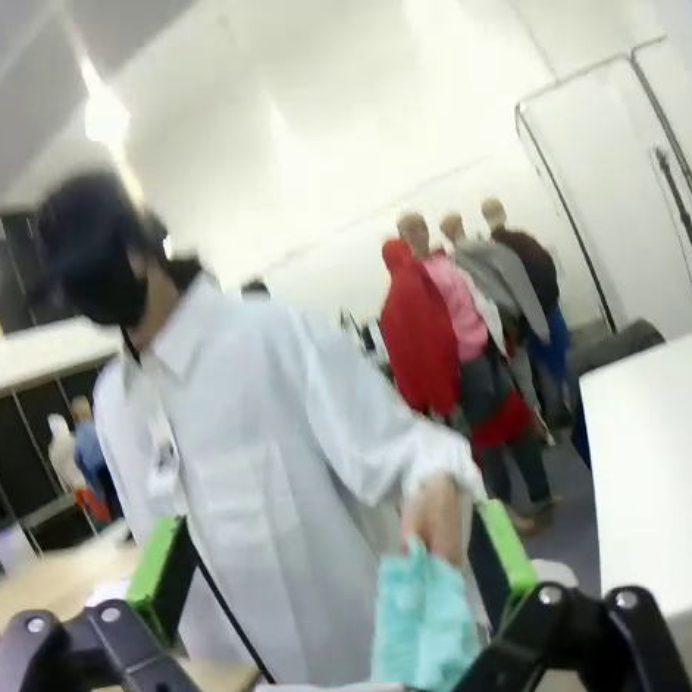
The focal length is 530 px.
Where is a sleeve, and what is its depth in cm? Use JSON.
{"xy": [385, 448], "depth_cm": 64.7}
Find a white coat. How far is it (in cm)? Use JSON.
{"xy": [300, 447], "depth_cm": 69.5}
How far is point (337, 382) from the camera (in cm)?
68.9
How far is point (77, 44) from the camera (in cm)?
140.8
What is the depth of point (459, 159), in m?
4.67
